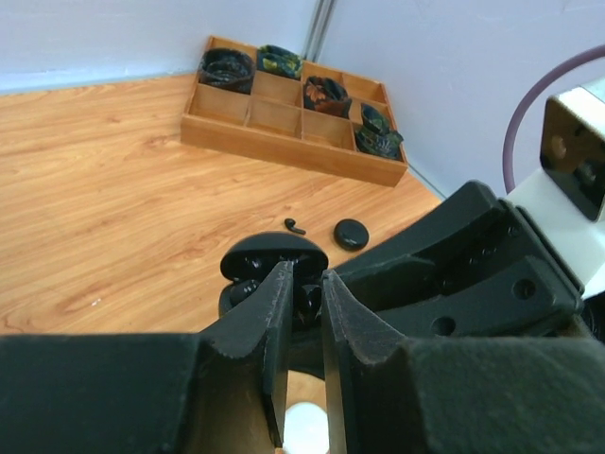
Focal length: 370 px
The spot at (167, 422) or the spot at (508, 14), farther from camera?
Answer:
the spot at (508, 14)
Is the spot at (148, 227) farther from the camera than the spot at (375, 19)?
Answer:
no
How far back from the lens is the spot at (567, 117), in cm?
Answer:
13.8 cm
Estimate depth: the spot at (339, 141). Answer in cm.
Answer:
63.8 cm
